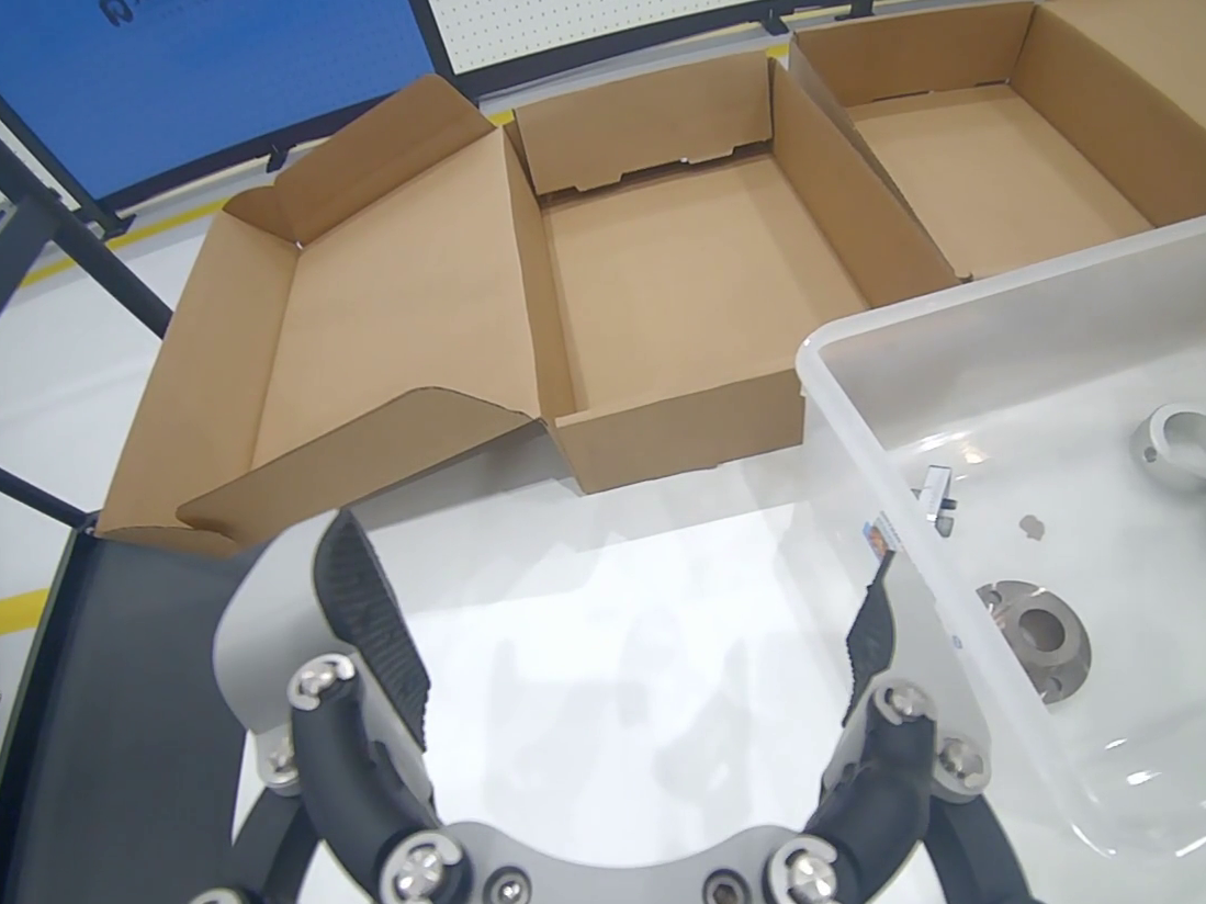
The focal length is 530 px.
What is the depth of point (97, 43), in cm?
82.8
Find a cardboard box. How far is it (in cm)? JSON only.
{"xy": [627, 274], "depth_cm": 38.3}
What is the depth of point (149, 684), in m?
0.456
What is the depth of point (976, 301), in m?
0.222
